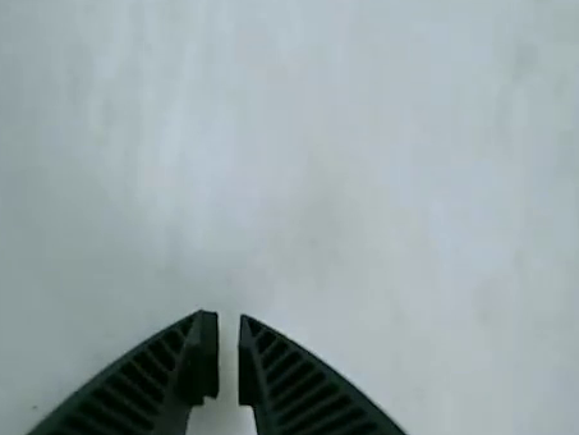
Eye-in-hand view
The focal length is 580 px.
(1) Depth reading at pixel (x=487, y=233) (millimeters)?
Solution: 132
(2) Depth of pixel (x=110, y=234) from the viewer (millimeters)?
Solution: 139
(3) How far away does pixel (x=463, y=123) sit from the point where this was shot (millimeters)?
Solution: 135
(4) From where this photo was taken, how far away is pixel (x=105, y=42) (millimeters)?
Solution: 143
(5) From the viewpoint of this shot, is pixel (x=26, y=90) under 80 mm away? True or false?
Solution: False
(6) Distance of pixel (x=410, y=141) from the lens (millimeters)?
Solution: 135
